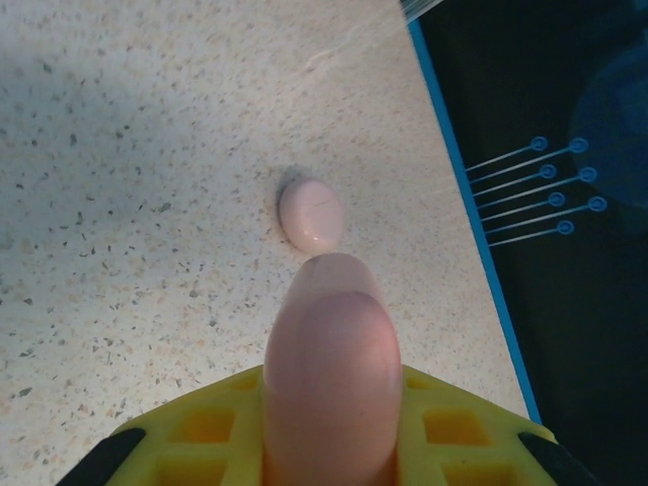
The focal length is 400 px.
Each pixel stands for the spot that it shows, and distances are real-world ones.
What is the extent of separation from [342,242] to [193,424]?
0.23 m

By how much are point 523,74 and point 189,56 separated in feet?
1.43

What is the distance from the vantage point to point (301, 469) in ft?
0.20

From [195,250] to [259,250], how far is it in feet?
0.14

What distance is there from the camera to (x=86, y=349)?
15.1 centimetres

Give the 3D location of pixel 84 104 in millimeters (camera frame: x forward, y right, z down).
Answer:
(174, -107, -61)

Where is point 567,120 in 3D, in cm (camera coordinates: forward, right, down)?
(47.0, 29.4, -14.6)

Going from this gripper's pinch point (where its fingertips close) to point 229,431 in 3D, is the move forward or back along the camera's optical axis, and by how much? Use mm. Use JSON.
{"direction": "back", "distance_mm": 27}

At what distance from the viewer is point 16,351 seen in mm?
136

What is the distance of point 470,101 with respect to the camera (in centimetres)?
53.7

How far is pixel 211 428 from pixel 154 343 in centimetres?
11.5

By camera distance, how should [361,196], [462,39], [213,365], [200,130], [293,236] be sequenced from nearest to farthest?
1. [213,365]
2. [200,130]
3. [293,236]
4. [361,196]
5. [462,39]

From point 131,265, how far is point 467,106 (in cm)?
50.4

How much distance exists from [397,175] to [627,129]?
0.28 meters

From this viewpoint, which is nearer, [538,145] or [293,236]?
[293,236]

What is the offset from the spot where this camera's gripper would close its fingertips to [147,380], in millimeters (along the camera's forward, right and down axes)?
(72, -76, 24)

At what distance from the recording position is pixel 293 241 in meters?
0.24

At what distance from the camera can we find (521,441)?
0.205 feet

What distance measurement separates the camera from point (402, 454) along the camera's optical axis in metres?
0.06

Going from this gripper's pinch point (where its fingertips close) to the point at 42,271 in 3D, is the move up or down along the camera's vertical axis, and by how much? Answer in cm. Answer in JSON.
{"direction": "up", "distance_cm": 2.3}

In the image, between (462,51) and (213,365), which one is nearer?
(213,365)

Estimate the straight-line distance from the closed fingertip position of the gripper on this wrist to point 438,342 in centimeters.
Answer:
29.2

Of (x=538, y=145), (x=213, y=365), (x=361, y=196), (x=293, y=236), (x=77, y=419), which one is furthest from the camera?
(x=538, y=145)

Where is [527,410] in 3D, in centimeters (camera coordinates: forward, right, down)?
(48.5, 25.2, 20.9)

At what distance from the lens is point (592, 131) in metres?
0.46

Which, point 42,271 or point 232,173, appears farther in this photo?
point 232,173

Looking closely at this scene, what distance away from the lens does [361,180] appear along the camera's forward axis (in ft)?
1.08
